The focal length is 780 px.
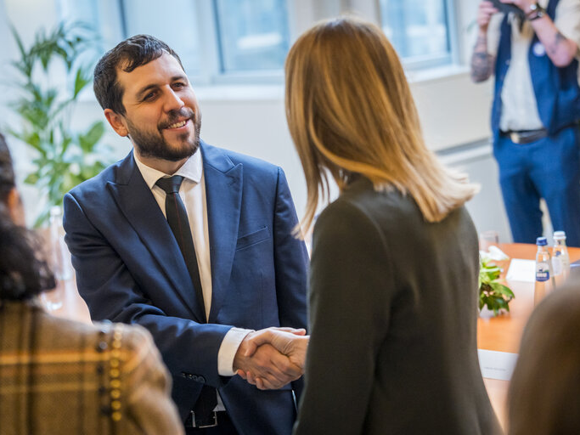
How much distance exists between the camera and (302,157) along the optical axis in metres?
1.34

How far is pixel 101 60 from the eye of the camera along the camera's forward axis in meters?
2.04

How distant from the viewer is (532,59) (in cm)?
398

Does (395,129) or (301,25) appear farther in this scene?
(301,25)

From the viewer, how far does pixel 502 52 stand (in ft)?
13.5

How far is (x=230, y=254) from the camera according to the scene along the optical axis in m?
1.91

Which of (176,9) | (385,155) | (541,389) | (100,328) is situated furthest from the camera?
(176,9)

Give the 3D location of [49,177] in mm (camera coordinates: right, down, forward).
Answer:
(-1811, -298, 5933)

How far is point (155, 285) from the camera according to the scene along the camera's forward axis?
1.89m

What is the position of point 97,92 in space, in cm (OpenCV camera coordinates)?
(-51, -33, 208)

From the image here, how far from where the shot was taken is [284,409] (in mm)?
1989

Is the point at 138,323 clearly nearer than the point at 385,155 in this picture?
No

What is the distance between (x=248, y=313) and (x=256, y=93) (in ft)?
12.9

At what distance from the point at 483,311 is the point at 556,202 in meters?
1.90

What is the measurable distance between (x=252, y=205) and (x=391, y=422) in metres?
0.85

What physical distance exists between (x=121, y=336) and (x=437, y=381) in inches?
21.2

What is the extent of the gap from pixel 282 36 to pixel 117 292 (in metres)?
4.57

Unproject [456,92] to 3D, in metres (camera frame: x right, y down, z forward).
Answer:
(1.17, -0.88, 5.50)

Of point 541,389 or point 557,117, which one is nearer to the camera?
point 541,389

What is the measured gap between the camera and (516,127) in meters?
4.12

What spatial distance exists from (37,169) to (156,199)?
14.1 feet

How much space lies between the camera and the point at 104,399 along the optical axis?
103 centimetres

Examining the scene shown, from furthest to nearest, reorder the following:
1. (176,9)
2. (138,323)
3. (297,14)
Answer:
1. (176,9)
2. (297,14)
3. (138,323)
